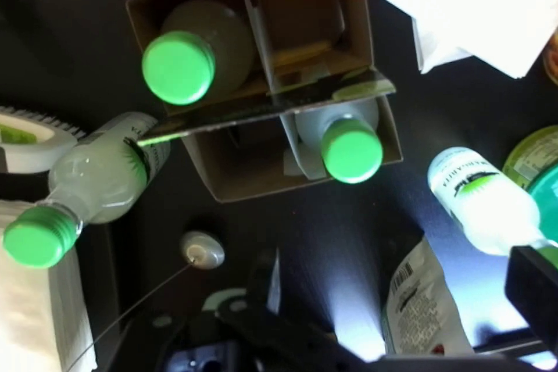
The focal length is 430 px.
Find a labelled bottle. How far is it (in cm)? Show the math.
Location: (489, 205)
Opposite edges: (474, 246), (533, 201)
Apparent size = sqrt((533 - 474)^2 + (246 - 201)^2) = 74 px
True size ≈ 4.6 cm
Depth = focal length * true size / apparent size = 430 * 4.6 / 74 = 26.7 cm
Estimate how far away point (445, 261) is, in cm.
41.5
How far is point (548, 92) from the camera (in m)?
0.346
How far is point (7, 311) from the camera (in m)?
0.302
